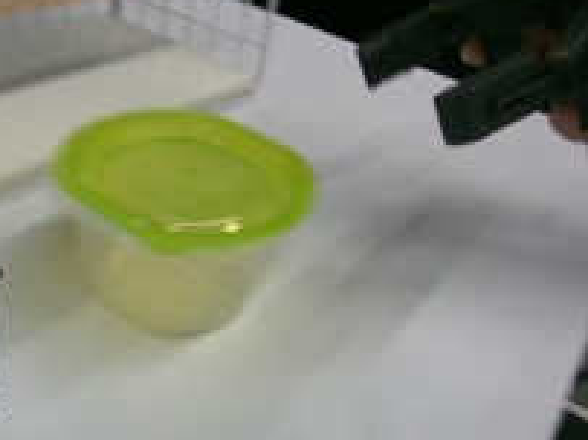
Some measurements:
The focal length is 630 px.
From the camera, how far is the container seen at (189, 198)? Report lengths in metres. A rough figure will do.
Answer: It's roughly 0.25 m from the lens.
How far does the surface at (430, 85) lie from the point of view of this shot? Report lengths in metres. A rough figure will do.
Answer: Close to 0.60 m.
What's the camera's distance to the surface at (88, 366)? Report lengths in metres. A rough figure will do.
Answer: About 0.24 m from the camera.
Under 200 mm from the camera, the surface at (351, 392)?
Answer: No
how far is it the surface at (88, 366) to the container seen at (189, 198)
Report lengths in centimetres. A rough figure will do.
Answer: Best guess: 8 cm.
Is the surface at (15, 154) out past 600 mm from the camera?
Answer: No
